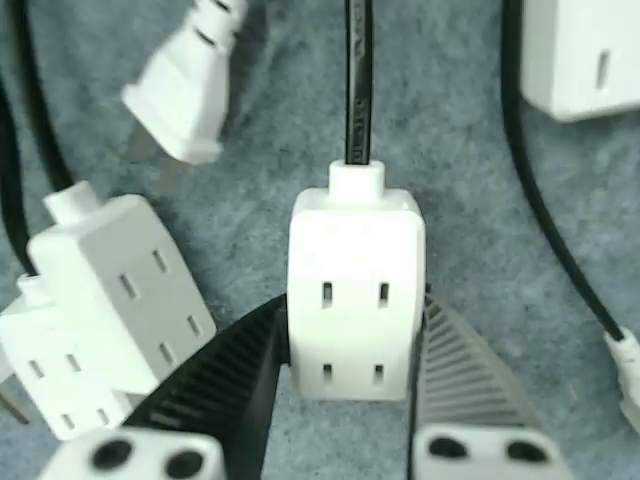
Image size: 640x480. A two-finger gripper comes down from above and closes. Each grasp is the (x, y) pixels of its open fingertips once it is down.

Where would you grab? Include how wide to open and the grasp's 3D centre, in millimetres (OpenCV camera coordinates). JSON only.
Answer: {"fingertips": [[14, 149], [184, 420]], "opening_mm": 86, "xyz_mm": [-56, 16, 120]}

